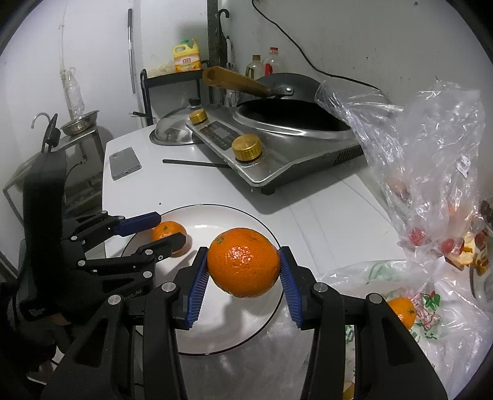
A grasp on the large orange at (243, 261) requires a jaw opening of about 4.2 centimetres.
Of the two, the large orange at (243, 261) and the white plate at (215, 338), the one nearest the camera is the large orange.
